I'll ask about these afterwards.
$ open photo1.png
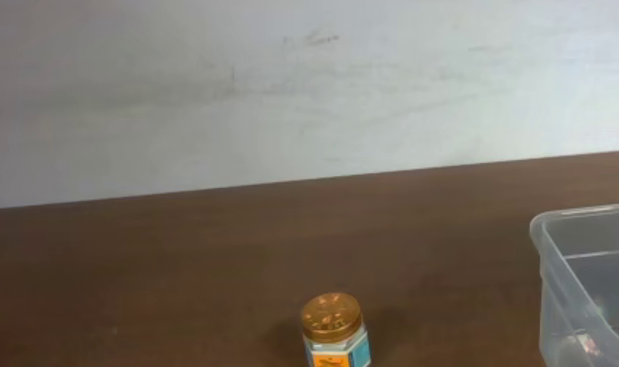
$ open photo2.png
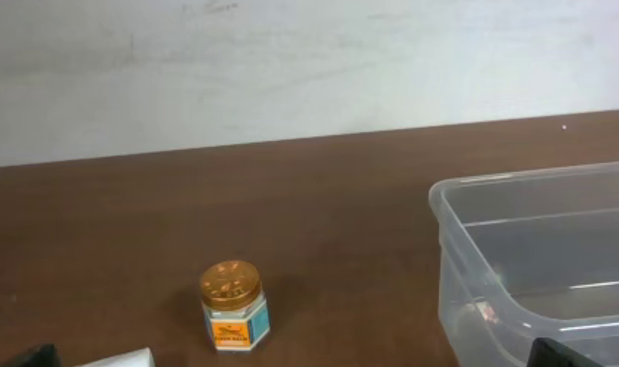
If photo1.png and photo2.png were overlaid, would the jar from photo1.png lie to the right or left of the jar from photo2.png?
right
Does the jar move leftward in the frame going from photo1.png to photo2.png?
yes
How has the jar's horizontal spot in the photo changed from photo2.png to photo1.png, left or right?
right
